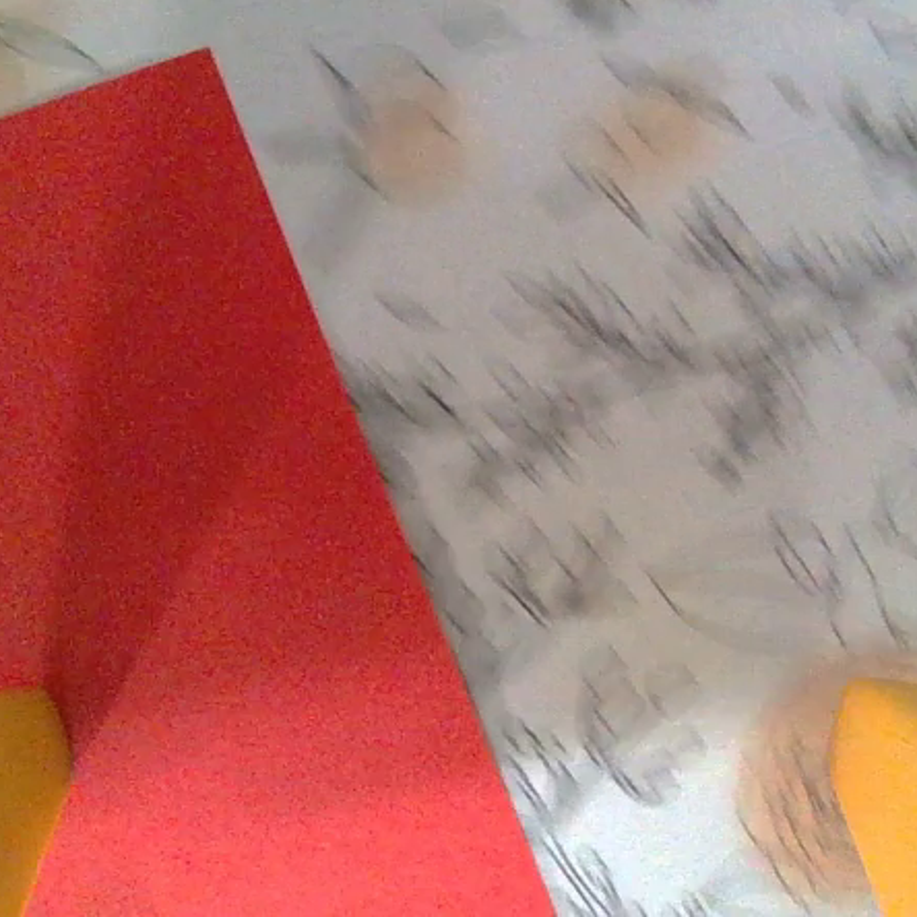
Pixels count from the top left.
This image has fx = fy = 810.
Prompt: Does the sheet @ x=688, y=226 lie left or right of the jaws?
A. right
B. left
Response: A.

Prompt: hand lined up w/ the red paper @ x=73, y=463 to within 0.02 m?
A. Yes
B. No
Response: B.

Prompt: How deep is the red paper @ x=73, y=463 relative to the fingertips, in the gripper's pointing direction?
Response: 1.0 cm

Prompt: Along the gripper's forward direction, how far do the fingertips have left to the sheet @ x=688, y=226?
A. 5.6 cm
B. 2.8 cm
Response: B.

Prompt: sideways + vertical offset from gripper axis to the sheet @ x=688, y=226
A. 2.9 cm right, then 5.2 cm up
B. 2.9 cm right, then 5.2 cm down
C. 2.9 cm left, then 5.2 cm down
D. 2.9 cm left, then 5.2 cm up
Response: A.

